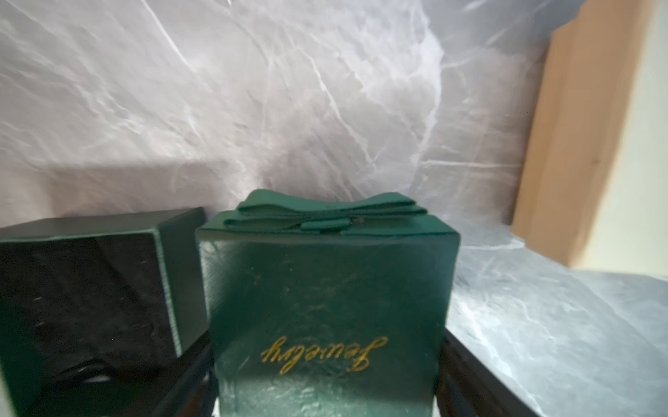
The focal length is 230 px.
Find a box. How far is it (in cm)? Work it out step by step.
Position in the image: (328, 280)
Endpoints: (206, 303), (447, 303)
Apparent size = 447 - 206 = 241 px
Physical size ≈ 7.8 cm
Distance = focal length · physical size / apparent size = 230 · 7.8 / 241 = 7.4 cm
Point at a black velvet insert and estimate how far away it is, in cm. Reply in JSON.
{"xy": [84, 287], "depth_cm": 10.2}
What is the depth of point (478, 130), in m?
0.11
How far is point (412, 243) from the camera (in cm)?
7.2
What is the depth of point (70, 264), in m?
0.10
